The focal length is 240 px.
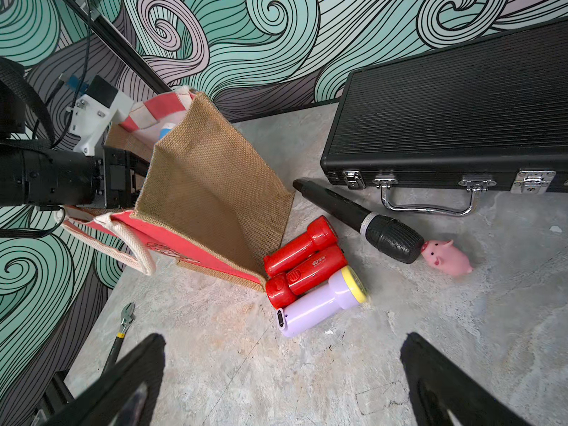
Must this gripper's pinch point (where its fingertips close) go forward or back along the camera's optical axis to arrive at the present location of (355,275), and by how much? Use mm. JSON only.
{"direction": "forward", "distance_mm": 220}

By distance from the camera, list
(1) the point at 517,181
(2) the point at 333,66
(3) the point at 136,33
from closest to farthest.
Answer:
(1) the point at 517,181
(2) the point at 333,66
(3) the point at 136,33

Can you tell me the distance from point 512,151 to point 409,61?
0.21 meters

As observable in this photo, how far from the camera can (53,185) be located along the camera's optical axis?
236 millimetres

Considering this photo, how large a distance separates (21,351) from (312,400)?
64.8 centimetres

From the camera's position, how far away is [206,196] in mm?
328

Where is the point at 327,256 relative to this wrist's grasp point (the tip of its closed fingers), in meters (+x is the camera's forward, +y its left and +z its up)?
(0.238, -0.062, -0.007)

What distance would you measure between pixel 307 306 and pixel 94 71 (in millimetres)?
740

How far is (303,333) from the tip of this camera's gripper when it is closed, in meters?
0.27

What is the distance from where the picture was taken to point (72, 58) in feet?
1.83

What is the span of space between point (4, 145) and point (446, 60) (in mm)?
535

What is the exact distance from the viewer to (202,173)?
12.57 inches

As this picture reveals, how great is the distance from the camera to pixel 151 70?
0.67 metres

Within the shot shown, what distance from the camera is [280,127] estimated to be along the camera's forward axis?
1.899ft

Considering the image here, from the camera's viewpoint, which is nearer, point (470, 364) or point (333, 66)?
point (470, 364)

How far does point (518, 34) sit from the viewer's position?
0.32 m

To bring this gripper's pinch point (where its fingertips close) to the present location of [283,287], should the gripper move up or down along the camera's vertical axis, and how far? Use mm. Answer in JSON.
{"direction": "down", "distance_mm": 48}

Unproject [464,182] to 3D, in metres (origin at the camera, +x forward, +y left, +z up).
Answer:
(0.299, -0.220, 0.035)

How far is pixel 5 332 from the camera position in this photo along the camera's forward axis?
1.596 ft

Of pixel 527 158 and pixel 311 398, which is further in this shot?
pixel 311 398

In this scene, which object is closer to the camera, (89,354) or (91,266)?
(89,354)

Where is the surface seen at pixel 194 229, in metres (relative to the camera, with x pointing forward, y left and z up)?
(0.295, 0.112, -0.019)

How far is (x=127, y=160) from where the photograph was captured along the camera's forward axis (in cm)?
28.2

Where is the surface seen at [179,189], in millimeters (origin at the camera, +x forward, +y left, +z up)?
(292, 129, 27)

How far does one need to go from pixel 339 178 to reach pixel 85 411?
1.228 ft

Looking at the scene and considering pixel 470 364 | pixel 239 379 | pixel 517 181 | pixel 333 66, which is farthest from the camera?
pixel 333 66

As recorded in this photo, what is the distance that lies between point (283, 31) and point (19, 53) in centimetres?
56.3
